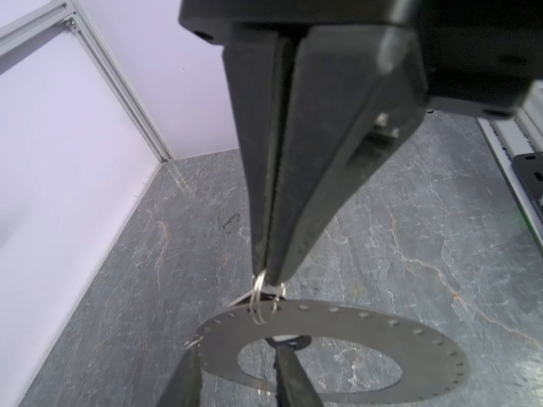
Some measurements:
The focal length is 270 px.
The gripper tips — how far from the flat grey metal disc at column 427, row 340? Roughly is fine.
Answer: 74 mm
